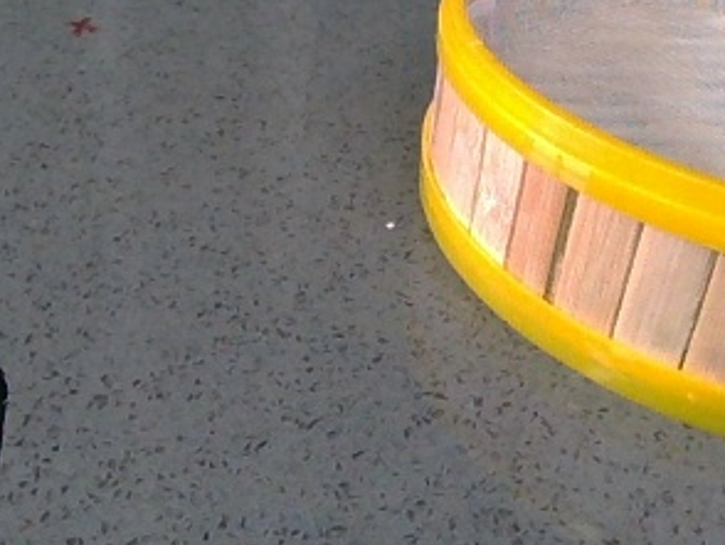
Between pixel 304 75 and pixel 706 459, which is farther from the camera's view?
pixel 304 75

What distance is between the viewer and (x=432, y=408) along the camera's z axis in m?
0.25

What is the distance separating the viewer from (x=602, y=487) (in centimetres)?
23.7

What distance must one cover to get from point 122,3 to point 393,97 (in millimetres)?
143

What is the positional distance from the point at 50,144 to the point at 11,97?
1.53 inches

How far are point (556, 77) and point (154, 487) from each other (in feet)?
0.64

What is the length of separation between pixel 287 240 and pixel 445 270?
0.05 m

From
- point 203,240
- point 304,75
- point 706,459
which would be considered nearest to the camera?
point 706,459

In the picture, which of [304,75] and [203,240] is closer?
[203,240]

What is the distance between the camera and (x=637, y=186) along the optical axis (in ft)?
0.75

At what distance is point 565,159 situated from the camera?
239 mm

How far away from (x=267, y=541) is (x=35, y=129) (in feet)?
0.63

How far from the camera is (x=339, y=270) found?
11.54 inches

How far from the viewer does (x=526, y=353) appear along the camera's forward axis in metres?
0.27

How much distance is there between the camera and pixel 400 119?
0.37 meters

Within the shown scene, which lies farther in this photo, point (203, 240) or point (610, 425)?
point (203, 240)

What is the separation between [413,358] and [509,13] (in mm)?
147

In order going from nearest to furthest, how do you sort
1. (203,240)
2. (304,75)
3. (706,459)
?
(706,459), (203,240), (304,75)

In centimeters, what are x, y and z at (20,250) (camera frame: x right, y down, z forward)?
(-10.2, -0.7, 28.9)

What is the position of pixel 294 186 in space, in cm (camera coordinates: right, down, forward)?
(-2.3, -2.9, 32.6)

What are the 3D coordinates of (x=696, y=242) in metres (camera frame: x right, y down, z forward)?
(0.075, -0.007, 0.226)

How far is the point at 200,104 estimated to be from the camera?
366 millimetres

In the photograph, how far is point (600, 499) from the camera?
235 millimetres
